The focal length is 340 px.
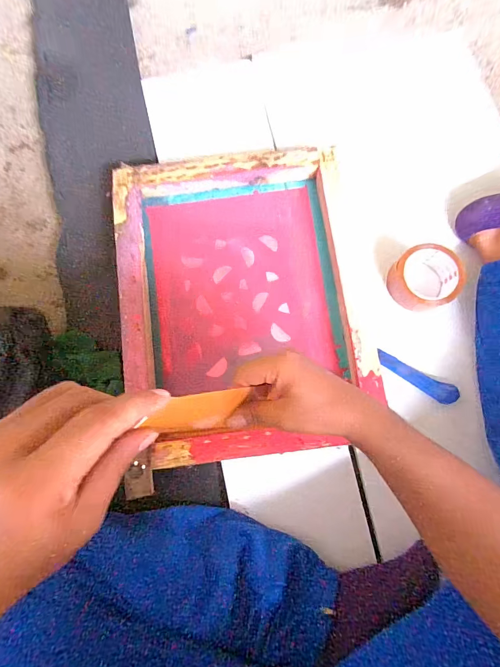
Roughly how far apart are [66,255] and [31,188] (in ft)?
0.47

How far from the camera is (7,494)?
159 millimetres

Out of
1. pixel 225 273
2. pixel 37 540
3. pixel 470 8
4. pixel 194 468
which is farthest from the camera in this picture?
pixel 470 8

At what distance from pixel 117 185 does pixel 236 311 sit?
27.9 cm

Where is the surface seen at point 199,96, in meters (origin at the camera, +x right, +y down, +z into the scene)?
(-0.091, -0.427, 0.616)

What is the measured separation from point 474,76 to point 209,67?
1.570ft

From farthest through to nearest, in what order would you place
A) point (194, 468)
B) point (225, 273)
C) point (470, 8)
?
point (470, 8) > point (225, 273) > point (194, 468)

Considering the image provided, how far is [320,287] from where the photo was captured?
1.808 ft

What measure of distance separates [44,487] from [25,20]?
87.8 centimetres

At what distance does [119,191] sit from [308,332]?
1.246 feet

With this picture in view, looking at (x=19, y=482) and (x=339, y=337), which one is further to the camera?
(x=339, y=337)

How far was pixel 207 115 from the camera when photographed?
0.62 m

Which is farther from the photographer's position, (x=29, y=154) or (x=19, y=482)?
(x=29, y=154)

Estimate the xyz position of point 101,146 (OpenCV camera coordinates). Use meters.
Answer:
(-0.282, -0.353, 0.648)

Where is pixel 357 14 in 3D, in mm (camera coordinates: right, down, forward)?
(199, -590, 633)

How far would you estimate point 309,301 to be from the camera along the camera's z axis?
55.2 cm

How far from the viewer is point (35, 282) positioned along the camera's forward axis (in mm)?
580

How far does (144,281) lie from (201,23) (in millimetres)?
507

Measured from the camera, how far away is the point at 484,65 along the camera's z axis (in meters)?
0.62

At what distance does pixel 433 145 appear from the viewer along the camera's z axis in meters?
0.60

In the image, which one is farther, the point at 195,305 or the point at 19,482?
the point at 195,305

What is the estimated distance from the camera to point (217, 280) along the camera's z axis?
0.56 m

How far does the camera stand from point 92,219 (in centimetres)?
64.8
